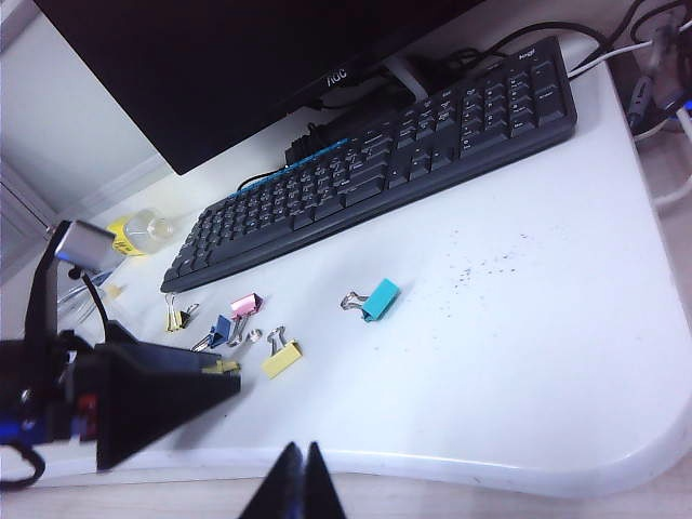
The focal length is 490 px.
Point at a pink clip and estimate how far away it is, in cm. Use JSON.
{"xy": [249, 305], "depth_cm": 40.4}
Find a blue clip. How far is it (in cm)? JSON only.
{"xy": [373, 307], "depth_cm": 29.6}
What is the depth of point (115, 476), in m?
0.385
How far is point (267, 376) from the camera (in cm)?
32.3
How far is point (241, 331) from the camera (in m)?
0.392
